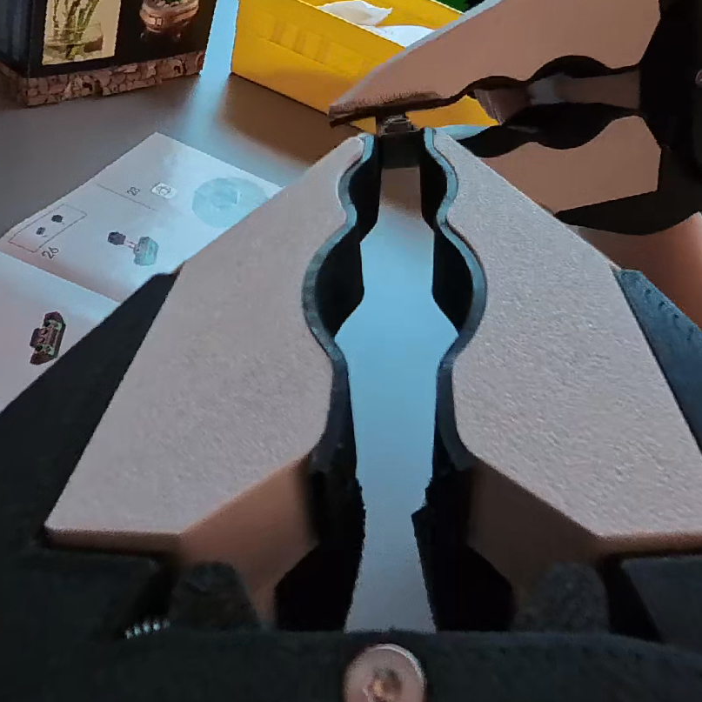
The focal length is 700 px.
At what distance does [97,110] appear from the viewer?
22.03 inches

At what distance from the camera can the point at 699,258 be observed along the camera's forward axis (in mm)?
359

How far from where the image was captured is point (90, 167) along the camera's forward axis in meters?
0.506

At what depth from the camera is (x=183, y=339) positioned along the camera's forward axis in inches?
3.48

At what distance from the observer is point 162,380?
0.084m

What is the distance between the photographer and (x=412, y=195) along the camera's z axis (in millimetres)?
630

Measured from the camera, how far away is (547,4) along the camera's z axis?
0.532 ft

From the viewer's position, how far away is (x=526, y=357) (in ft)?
0.271

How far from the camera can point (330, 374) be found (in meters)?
0.083
